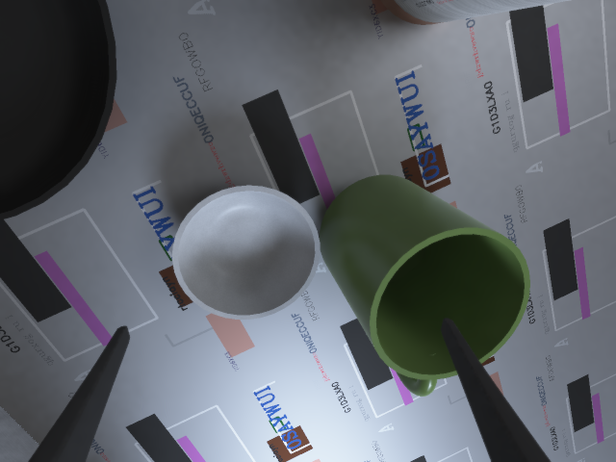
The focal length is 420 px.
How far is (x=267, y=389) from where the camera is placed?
0.302m

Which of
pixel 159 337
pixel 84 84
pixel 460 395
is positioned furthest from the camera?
pixel 460 395

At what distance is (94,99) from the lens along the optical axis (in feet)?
0.631

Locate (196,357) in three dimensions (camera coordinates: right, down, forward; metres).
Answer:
(-0.073, 0.084, 0.280)

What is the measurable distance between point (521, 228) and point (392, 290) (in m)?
0.105

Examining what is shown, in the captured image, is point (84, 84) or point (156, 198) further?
point (156, 198)

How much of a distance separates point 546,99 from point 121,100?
25.0cm

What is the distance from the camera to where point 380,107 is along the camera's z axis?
0.805ft

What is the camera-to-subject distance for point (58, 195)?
0.225m

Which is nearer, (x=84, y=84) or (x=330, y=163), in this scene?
(x=84, y=84)

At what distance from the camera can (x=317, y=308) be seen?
286mm

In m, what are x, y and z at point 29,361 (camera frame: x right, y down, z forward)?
(-0.168, 0.079, 0.256)

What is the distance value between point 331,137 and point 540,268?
192mm

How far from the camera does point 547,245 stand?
12.16 inches

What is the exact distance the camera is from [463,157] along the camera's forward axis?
0.268 metres

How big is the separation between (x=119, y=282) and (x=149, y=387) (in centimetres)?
7.9

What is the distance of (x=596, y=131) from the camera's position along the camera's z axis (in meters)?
0.282
